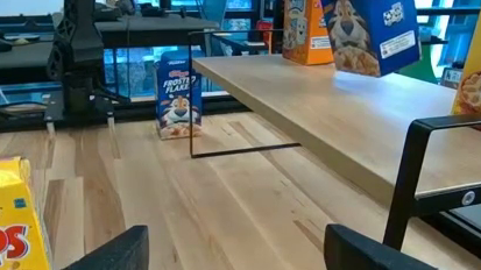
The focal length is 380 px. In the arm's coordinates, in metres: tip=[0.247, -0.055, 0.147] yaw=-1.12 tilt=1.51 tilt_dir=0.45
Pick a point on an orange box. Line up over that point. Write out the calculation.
Orange box: pixel (308, 50)
Going straight down, the gripper lands: below the picture
Offset right in the picture ≈ 0.110 m
Offset up in the picture ≈ 0.386 m
Picture right, in the arm's axes = (cos(yaw), sin(yaw)) = (cos(-1.12), sin(-1.12)) = (0.436, -0.900)
Picture up, in the arm's axes = (-sin(yaw), cos(yaw)) = (0.900, 0.436)
Move = offset right × picture right + offset up × picture up = 0.110 × (0.436, -0.900) + 0.386 × (0.900, 0.436) = (0.395, 0.069) m
Target = tip + move = (0.247, -0.055) + (0.395, 0.069) = (0.642, 0.014) m
Length of the move = √(0.395² + 0.069²) = 0.401 m
Lined up before the move (within 0.02 m)? 0.401 ≥ 0.02, so no
